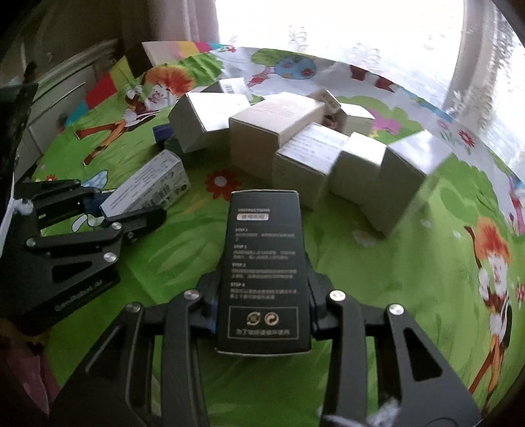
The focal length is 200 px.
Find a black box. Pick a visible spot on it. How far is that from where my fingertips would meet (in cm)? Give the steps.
Where the fingertips would meet: at (266, 260), depth ≈ 12.9 cm
Black box: at (263, 318), depth ≈ 7.2 cm
Ahead = object depth - fingertip depth = 7.2 - 12.9 = -5.7 cm
Right of the fingertips ≈ -0.2 cm
Down from the fingertips ≈ 0.9 cm
Distance = sqrt(ahead^2 + right^2 + down^2) = sqrt((-5.7)^2 + (-0.2)^2 + 0.9^2) = 5.8 cm
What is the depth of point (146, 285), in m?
0.114
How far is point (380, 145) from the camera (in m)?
0.146
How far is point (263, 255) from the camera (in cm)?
9.0
